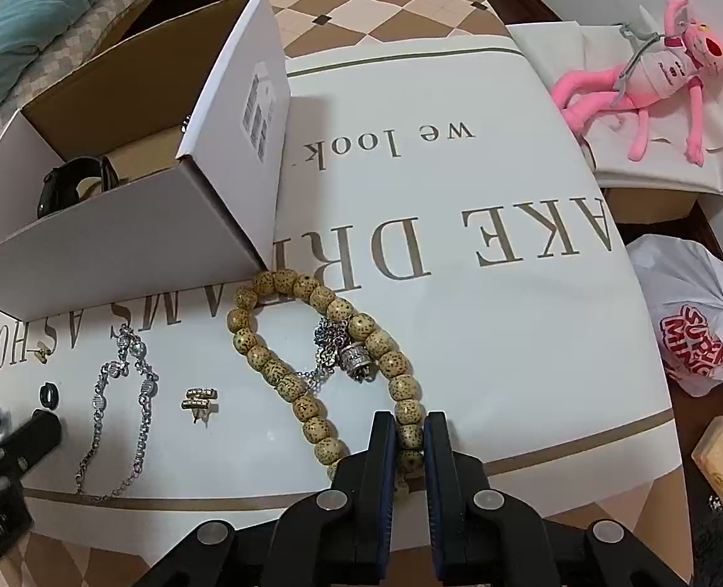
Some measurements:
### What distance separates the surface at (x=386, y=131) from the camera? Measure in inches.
Around 7.1 inches.

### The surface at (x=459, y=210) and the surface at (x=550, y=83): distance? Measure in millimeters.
Estimated: 562 millimeters.

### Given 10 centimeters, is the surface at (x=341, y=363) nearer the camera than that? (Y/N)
N

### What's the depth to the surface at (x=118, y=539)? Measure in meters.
About 0.119 meters from the camera.

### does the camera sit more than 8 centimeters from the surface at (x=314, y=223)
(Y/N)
Y

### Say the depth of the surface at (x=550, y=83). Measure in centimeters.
52.9 centimeters from the camera.

